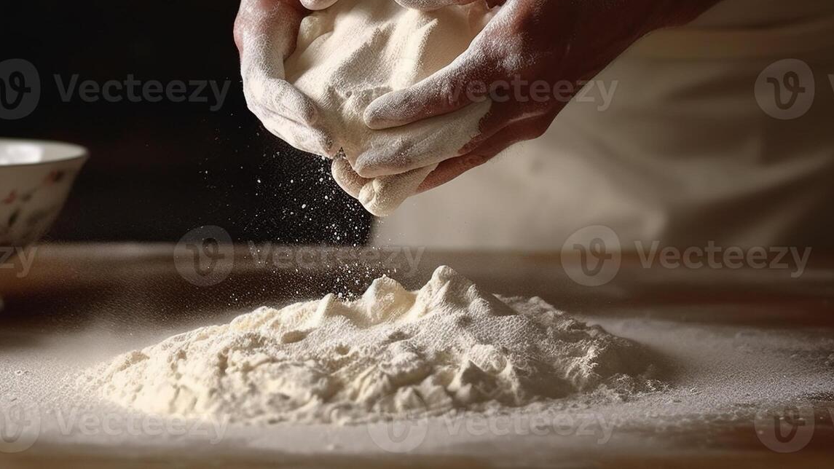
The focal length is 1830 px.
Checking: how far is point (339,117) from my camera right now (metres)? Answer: That's 1.05 metres.
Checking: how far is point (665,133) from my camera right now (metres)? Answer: I'd estimate 1.42 metres.
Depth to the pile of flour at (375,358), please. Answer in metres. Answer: It's about 1.02 metres away.
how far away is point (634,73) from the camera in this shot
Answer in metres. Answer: 1.42 metres from the camera.
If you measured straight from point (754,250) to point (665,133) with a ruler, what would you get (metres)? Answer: 0.12 metres
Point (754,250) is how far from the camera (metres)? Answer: Looks like 1.43 metres.
